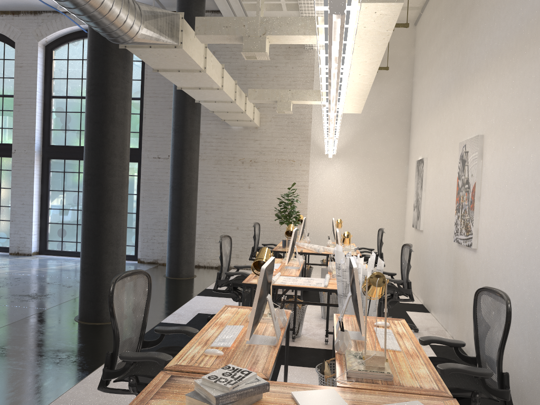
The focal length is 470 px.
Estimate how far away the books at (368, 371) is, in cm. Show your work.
Endpoints: (346, 363), (390, 367)
Real size ~ 23.0 cm
Size in the image = sqrt((390 - 346)**2 + (367 - 363)**2) = 44 px
Distance = focal length * real size / size in the image = 470 * 23.0 / 44 = 245.7 cm
